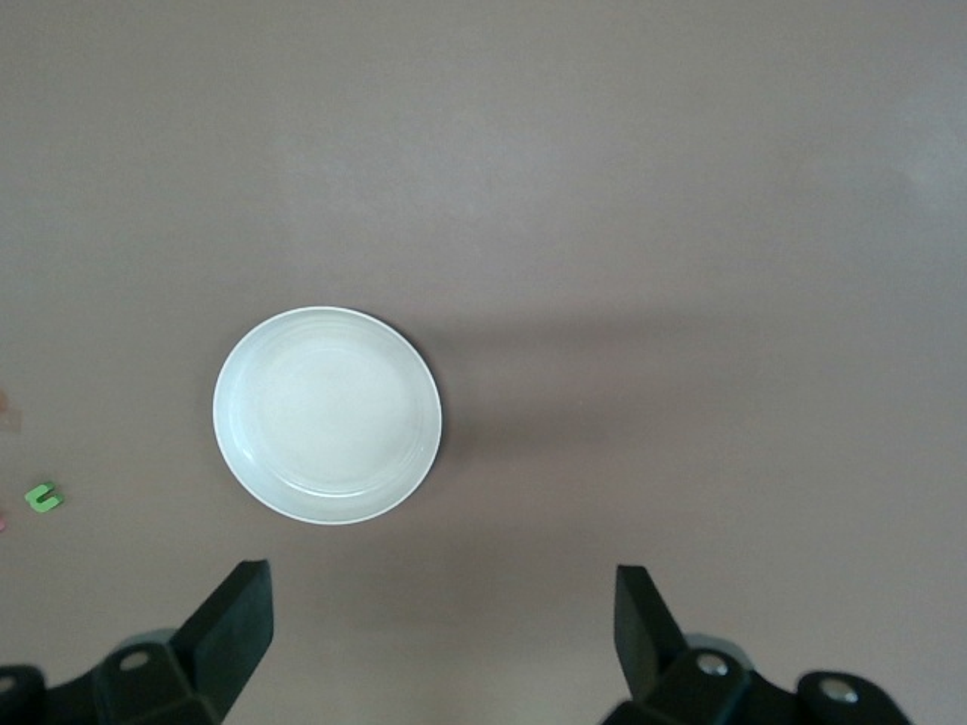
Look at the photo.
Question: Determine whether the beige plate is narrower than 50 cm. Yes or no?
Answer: Yes

